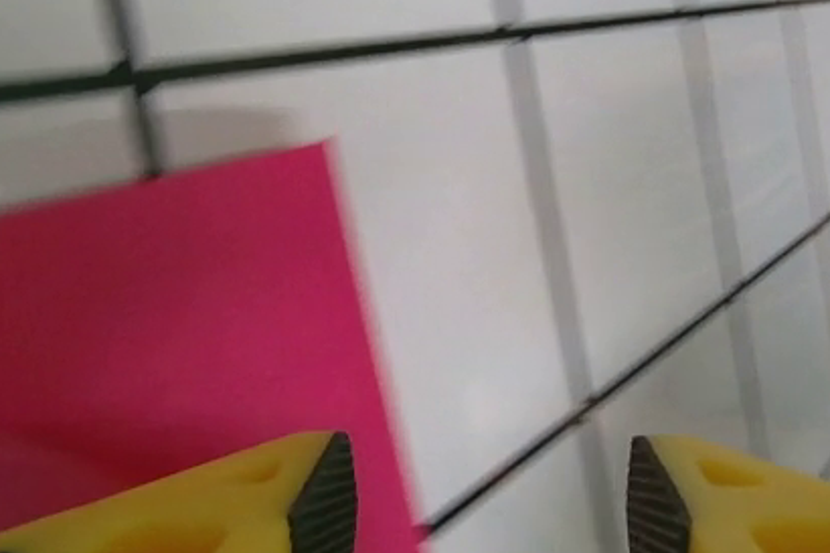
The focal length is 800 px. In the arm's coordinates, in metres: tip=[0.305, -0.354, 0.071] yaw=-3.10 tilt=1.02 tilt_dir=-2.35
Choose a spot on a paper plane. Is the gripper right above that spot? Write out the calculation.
Paper plane: pixel (81, 317)
Where the gripper would land: (211, 423)
Offset right in the picture ≈ -0.022 m
Offset up in the picture ≈ 0.017 m
Picture right, in the arm's axes = (cos(yaw), sin(yaw)) = (cos(-3.10), sin(-3.10)) = (-0.999, -0.042)
Picture up, in the arm's axes = (-sin(yaw), cos(yaw)) = (0.042, -0.999)
Move = offset right × picture right + offset up × picture up = -0.022 × (-0.999, -0.042) + 0.017 × (0.042, -0.999) = (0.023, -0.016) m
Goal = tip + move = (0.305, -0.354) + (0.023, -0.016) = (0.328, -0.370) m
Distance to move = √(0.023² + (-0.016)²) = 0.028 m
Lined up (within 0.02 m)? 0.028 ≥ 0.02, so no
